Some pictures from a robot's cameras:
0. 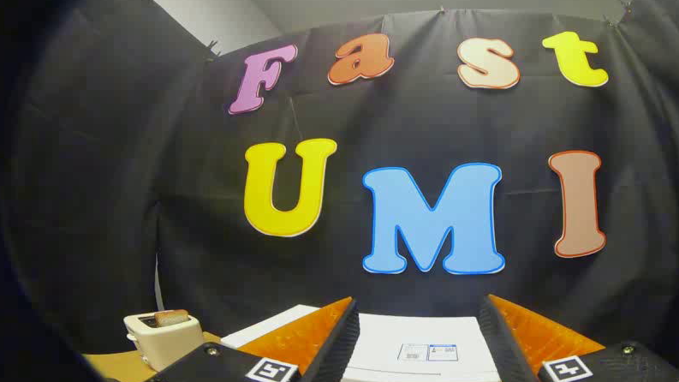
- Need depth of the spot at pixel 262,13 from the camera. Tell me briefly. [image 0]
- Roughly 196.6 centimeters from the viewpoint.
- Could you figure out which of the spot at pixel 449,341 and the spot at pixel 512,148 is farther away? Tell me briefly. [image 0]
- Farther: the spot at pixel 512,148
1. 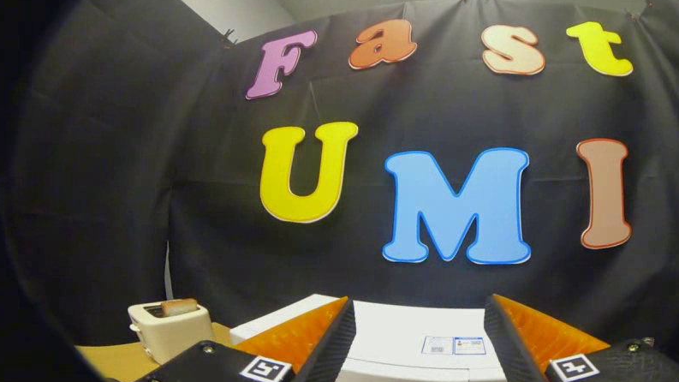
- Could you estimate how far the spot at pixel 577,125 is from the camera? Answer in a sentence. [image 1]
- Its depth is about 45.2 centimeters.
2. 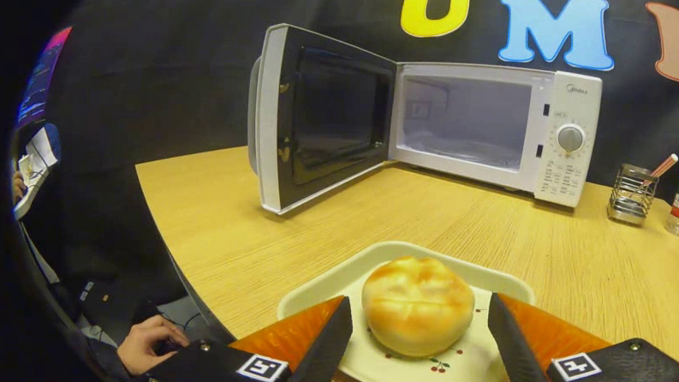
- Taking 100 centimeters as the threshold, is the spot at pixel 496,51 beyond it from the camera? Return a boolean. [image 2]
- false
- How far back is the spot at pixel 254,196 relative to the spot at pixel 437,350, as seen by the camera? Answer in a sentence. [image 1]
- It's 51.7 centimeters farther away.
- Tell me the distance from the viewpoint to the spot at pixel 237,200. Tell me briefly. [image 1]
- Looks like 83.7 centimeters.
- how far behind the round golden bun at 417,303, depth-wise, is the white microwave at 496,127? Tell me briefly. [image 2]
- About 32.2 centimeters.
